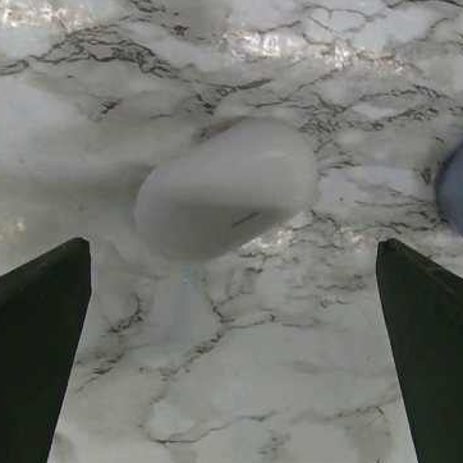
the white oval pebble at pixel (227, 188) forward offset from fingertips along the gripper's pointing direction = 26 millimeters.
